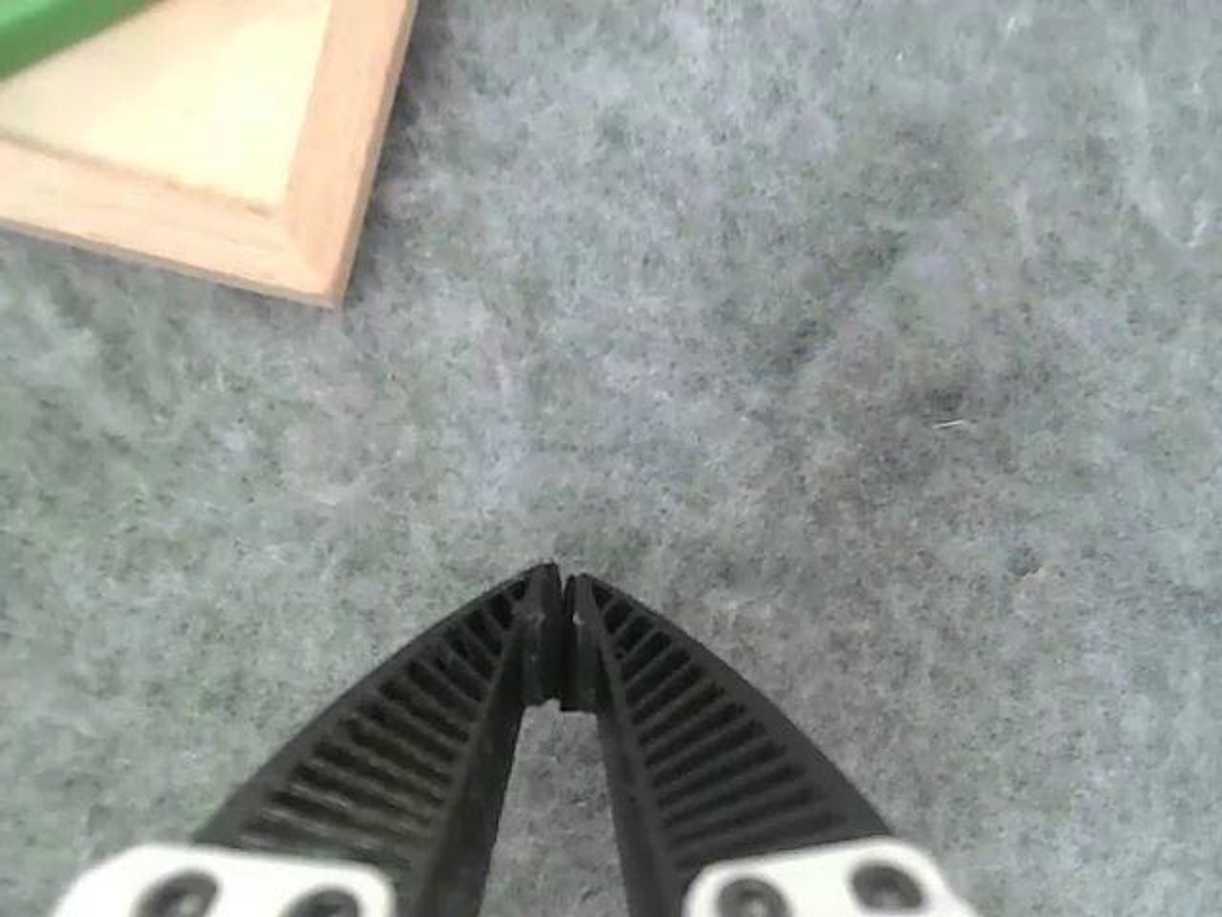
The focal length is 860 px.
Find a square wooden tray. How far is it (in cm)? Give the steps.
Pixel: (201, 138)
Opposite edges: (25, 70), (376, 154)
Span in the image = √((376 − 25)² + (154 − 70)²) = 361 px
Real span ≈ 4.9 cm
Depth = focal length × real span ÷ span in the image = 860 × 4.9 ÷ 361 = 11.7 cm
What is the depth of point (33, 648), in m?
0.117
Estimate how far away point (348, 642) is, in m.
0.126
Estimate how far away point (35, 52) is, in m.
0.116
